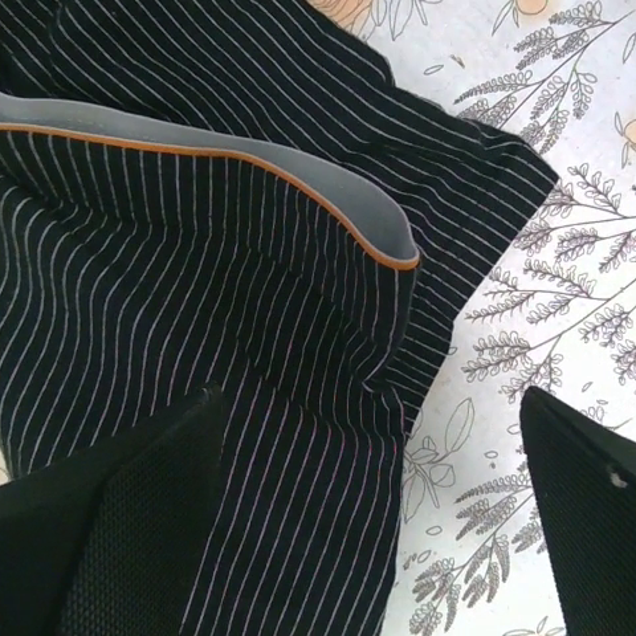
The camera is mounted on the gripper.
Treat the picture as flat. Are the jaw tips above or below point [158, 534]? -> above
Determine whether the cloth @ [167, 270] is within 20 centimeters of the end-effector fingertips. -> yes
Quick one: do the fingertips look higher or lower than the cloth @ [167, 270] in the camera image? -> lower
